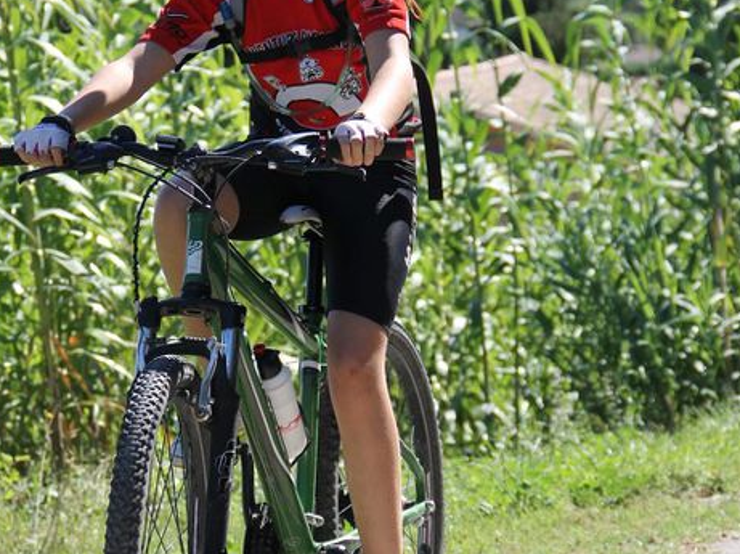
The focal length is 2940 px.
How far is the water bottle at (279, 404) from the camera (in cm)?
664.7
